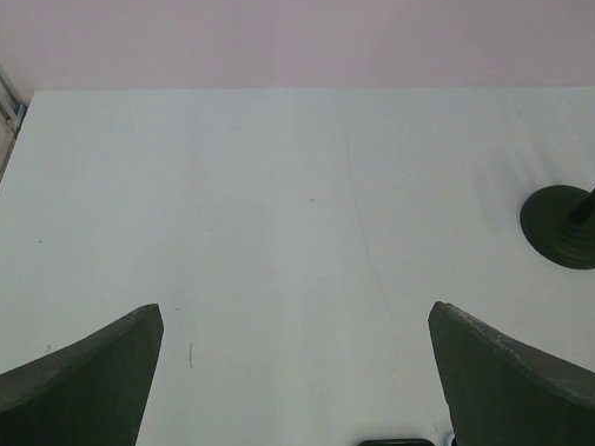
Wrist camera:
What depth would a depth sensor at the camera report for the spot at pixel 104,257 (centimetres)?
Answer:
50.4 centimeters
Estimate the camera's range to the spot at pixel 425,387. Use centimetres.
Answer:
43.2 centimeters
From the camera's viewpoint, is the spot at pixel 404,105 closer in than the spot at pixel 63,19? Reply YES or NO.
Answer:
NO
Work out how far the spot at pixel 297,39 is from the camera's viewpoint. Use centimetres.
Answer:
60.0 centimeters
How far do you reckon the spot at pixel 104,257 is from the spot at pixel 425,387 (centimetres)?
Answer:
36.4 centimeters
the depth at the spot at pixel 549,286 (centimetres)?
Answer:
49.8 centimeters
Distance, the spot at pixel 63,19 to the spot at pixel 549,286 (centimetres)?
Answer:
64.3 centimeters
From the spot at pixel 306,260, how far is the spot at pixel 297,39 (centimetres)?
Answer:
29.1 centimeters
